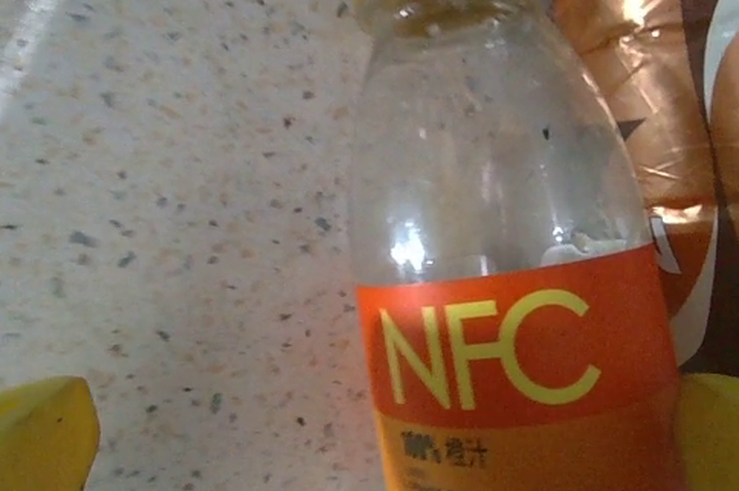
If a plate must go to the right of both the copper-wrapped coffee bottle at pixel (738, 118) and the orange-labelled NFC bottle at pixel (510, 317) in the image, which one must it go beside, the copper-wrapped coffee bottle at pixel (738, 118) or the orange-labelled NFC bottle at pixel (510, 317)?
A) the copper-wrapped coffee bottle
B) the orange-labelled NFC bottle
A

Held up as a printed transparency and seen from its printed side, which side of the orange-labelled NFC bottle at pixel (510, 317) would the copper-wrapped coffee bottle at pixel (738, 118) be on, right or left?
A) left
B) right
B

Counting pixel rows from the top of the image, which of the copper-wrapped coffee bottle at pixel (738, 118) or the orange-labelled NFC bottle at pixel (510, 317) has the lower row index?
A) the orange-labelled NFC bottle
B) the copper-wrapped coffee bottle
B

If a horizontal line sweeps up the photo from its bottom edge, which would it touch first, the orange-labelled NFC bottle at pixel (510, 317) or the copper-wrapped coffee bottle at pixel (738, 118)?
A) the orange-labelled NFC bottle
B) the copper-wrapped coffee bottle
A

